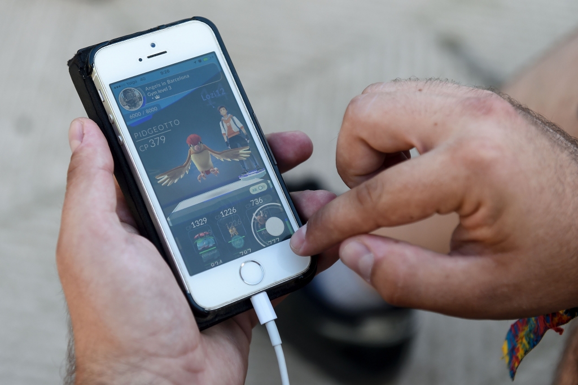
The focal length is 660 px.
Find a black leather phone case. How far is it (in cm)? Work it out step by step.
Location: (132, 187)
Endpoints: (91, 46), (250, 307)
Size in pixels = sqrt((250 - 91)^2 + (307 - 46)^2) = 306 px
True size ≈ 12.7 cm
Distance from the camera = focal length * true size / size in pixels = 660 * 12.7 / 306 = 27.4 cm
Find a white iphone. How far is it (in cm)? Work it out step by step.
Location: (198, 161)
Endpoints: (143, 34), (257, 291)
Size in pixels = sqrt((257 - 143)^2 + (291 - 34)^2) = 281 px
True size ≈ 11.8 cm
Distance from the camera = focal length * true size / size in pixels = 660 * 11.8 / 281 = 27.7 cm
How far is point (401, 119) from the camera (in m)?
0.235
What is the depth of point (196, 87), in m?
0.284
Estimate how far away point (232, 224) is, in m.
0.275
